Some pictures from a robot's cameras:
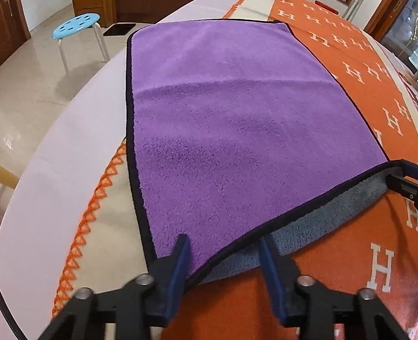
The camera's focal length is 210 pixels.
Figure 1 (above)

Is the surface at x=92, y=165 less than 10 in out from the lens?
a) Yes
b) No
a

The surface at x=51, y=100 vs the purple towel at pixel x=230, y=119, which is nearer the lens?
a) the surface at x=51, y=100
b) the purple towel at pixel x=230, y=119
b

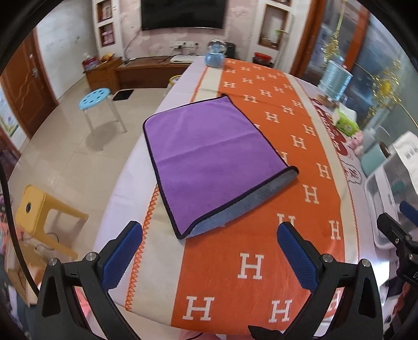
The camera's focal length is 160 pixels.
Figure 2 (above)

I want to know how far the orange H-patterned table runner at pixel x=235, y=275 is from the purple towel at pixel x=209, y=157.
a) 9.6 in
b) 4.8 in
a

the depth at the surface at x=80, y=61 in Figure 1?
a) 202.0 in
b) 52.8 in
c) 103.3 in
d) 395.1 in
b

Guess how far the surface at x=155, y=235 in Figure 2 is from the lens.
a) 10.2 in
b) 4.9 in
a

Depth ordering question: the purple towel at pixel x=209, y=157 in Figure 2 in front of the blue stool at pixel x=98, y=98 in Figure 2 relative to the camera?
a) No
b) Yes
b

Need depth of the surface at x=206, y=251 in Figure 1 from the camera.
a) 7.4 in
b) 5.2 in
b

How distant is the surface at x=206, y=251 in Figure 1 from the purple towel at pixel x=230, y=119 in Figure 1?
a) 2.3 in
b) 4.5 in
b

